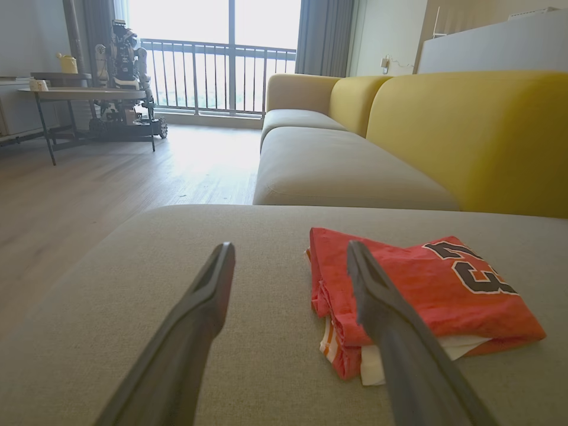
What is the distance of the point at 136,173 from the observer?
1906 millimetres

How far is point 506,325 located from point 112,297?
397 mm

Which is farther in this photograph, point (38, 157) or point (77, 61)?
point (77, 61)

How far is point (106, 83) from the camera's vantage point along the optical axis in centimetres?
257.3

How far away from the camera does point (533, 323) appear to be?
10.27 inches

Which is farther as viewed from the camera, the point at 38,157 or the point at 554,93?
the point at 38,157

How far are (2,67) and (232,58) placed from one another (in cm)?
231.5

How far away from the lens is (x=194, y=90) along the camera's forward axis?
3.831 m

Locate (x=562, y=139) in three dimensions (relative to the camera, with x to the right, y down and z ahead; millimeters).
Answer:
(682, -180, 676)

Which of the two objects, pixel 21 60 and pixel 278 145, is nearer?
pixel 278 145

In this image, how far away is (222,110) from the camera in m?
3.950

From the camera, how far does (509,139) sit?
2.338 feet

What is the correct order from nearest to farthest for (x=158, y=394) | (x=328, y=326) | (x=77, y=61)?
(x=158, y=394) → (x=328, y=326) → (x=77, y=61)

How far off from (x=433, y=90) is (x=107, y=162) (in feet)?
6.833

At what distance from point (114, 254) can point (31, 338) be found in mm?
147

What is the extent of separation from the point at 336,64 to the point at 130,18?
2507mm

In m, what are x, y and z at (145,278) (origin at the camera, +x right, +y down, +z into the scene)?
(-0.163, 0.078, 0.338)

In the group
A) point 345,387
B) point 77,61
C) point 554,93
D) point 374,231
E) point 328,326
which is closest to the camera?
point 345,387

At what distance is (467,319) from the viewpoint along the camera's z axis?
0.817ft

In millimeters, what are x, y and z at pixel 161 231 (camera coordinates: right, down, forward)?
(-192, 28, 453)

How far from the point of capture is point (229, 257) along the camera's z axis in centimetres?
9.5

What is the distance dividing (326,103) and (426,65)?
1.232 meters

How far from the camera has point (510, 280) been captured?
354 mm
